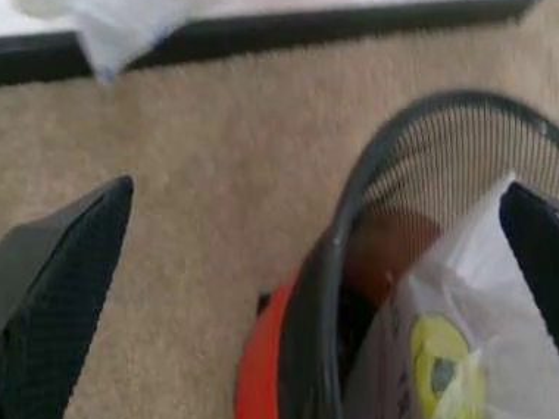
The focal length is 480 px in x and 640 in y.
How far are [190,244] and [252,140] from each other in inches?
4.40

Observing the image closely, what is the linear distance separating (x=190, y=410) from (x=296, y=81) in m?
0.29

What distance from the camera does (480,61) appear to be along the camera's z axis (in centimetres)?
68.7

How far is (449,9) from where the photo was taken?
2.122 ft

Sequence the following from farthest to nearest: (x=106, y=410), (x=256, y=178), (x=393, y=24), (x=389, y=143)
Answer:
(x=393, y=24)
(x=256, y=178)
(x=106, y=410)
(x=389, y=143)

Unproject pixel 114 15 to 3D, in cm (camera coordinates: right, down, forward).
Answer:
(-9.5, -8.3, 27.0)

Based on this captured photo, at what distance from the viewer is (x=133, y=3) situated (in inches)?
10.79

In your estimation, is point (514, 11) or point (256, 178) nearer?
point (256, 178)

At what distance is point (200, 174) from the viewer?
0.49m

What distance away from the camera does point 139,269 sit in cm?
44.9

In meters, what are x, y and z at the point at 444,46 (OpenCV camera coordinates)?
(0.232, -0.171, 0.667)

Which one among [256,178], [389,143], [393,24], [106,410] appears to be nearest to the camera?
[389,143]

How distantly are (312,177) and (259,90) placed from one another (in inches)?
3.73

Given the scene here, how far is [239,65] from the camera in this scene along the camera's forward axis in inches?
21.16

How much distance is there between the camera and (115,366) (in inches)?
16.60

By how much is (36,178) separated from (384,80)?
410 mm

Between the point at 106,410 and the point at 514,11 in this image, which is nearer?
the point at 106,410

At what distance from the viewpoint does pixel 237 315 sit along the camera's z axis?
1.543 feet

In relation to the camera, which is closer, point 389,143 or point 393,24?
point 389,143

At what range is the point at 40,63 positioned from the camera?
44.2 centimetres

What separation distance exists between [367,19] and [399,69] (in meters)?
0.07

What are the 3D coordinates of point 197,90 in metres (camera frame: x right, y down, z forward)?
(-0.088, -0.096, 0.513)

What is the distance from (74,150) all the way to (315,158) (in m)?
0.25
